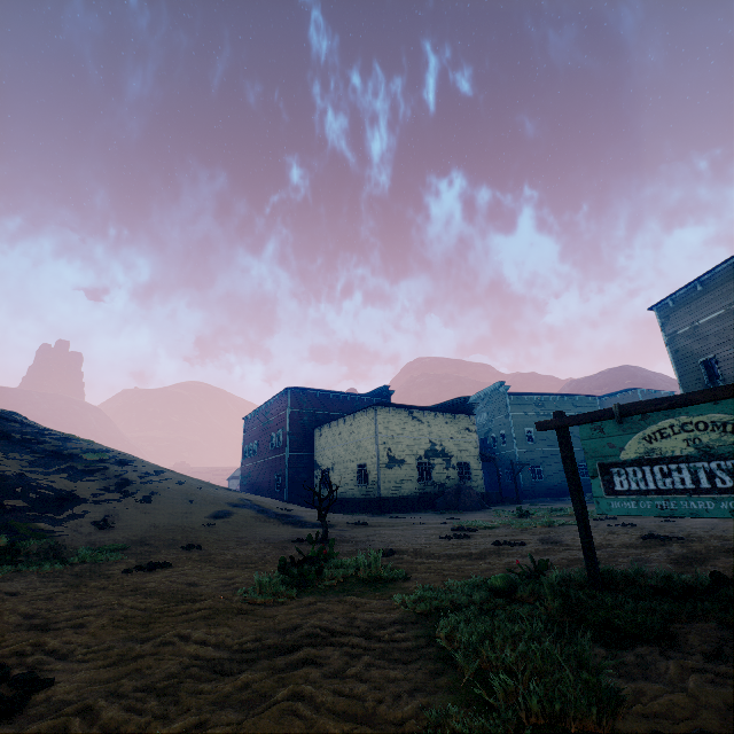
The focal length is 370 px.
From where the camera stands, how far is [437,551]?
818 cm

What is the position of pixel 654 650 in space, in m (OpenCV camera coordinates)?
(2.31, 2.28, 2.95)

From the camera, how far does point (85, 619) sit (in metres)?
4.38

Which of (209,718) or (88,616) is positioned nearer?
(209,718)

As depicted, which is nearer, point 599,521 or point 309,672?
point 309,672

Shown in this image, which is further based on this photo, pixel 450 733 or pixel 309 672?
pixel 309 672

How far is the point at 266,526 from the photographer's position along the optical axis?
1345cm

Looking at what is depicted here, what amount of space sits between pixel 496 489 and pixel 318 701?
45.1m

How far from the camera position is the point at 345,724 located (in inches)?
84.0

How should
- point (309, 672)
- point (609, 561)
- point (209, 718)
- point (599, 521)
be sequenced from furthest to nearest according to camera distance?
point (599, 521)
point (609, 561)
point (309, 672)
point (209, 718)

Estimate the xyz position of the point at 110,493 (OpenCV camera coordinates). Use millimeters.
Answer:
(-10373, 5128, 14852)

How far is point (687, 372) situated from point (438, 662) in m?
24.2

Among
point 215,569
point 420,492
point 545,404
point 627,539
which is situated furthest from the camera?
point 545,404

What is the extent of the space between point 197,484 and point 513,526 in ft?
49.8

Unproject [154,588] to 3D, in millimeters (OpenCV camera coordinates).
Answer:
(-3369, 3515, 5812)

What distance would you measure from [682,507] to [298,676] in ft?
13.7

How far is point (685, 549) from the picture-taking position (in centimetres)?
697

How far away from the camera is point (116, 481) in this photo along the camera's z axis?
16.2m

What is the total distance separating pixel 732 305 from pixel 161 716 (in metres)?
24.8

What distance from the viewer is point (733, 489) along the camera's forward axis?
11.9 feet

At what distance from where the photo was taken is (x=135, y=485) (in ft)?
53.5

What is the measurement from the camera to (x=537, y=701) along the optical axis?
230 centimetres

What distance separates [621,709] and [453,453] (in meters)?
27.2
